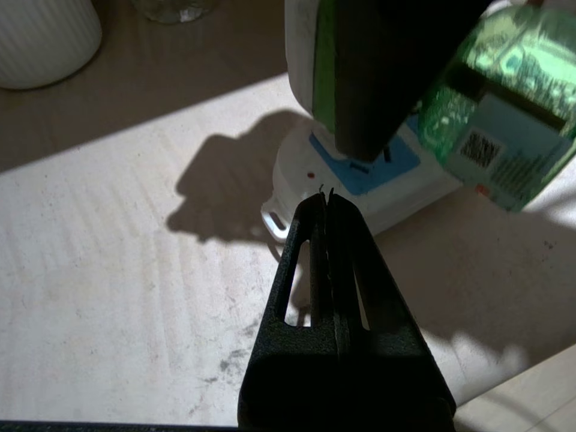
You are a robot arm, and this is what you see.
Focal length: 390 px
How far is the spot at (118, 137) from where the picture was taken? 25.1 cm.
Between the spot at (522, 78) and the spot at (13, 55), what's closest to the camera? The spot at (522, 78).
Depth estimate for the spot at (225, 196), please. 22.0 cm.
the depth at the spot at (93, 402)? 17.0 cm.
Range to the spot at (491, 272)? 18.9 cm.
